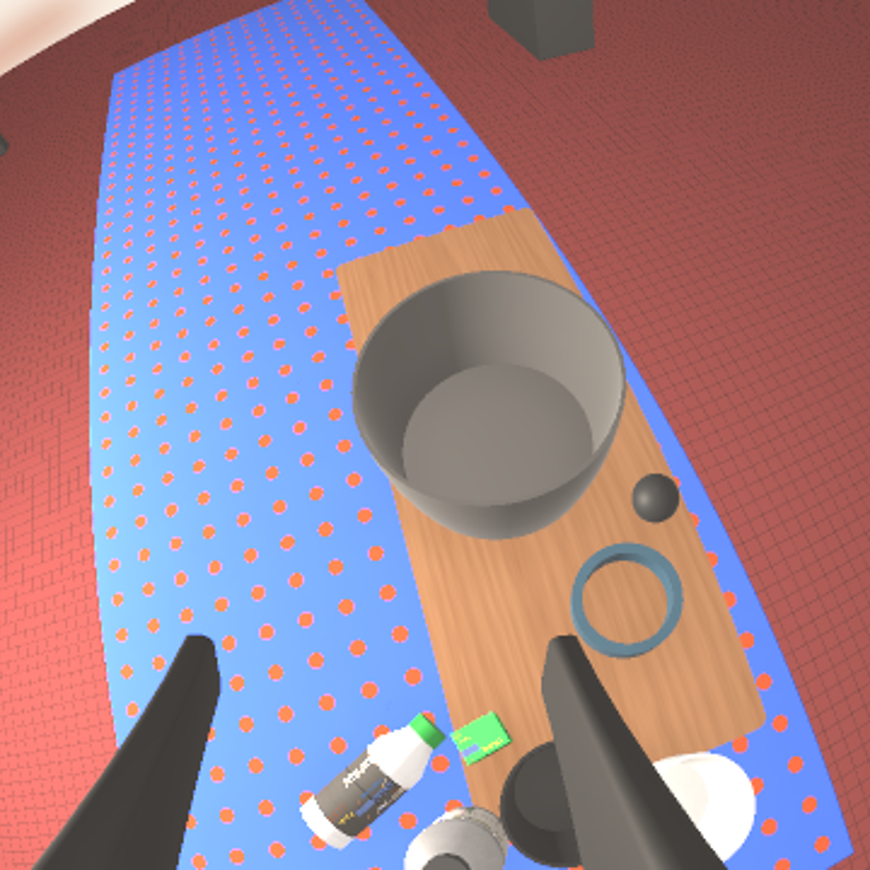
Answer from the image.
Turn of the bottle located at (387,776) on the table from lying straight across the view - 46 deg
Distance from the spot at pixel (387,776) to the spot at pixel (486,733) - 90 mm
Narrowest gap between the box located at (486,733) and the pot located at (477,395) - 140 mm
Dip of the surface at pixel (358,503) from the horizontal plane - 0 deg
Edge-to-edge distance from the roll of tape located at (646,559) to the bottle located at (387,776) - 136 mm
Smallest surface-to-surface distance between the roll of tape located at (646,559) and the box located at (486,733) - 93 mm
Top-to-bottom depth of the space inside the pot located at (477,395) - 119 mm
